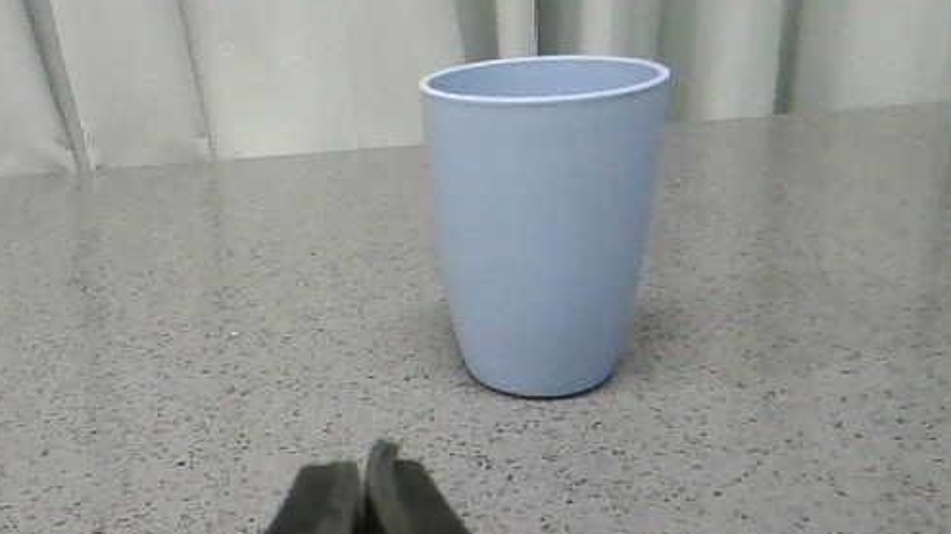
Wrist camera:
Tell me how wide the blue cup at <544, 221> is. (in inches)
I'd put it at 2.6 in.
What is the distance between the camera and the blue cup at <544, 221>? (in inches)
Its depth is about 11.3 in.
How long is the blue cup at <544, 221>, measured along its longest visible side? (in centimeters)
I'd put the blue cup at <544, 221> at 12.2 cm.
